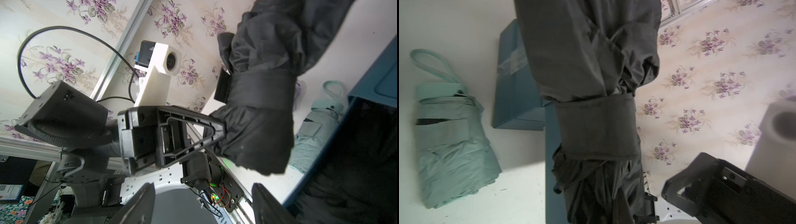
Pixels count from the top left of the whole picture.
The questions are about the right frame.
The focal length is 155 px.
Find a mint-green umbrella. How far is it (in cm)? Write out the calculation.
Location: (452, 148)
Edge pixels: (444, 59), (462, 197)
Span in the image = √((462 - 444)² + (197 - 59)²) = 139 px
Real span ≈ 20.9 cm
Distance from the camera = focal length · real span / span in the image = 155 · 20.9 / 139 = 23.3 cm
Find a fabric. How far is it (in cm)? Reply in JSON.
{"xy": [588, 64], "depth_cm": 7.0}
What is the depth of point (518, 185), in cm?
31.5
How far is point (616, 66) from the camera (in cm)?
7.7
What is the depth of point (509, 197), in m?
0.298
